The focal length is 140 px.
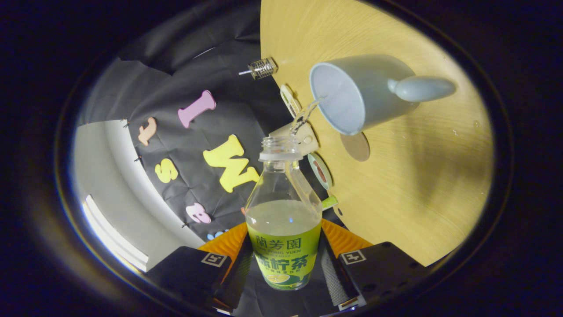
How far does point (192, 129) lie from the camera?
0.745 m

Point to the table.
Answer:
[418,185]

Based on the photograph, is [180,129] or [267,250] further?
[180,129]

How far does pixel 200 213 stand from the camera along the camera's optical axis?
3.223 ft

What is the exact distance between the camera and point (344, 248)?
0.239 ft

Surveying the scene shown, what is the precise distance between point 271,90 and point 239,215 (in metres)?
1.024

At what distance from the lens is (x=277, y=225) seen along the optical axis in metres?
0.080

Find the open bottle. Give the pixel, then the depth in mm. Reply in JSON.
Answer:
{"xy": [283, 215], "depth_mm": 83}

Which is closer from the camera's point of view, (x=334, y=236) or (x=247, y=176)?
(x=334, y=236)

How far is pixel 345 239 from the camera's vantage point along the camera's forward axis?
0.084m

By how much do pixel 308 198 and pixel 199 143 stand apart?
2.977 feet

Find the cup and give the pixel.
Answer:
(358, 90)

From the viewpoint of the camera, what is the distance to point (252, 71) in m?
0.442

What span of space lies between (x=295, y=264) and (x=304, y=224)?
4.4 centimetres

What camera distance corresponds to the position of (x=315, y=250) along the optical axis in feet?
0.299

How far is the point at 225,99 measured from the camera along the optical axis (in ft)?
2.253

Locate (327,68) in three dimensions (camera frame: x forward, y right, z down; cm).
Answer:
(7.5, 3.0, -7.6)

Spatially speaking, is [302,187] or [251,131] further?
[251,131]

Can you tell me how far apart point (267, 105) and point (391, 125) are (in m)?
0.664

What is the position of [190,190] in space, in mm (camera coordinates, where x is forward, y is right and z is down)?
(906, -748, 260)
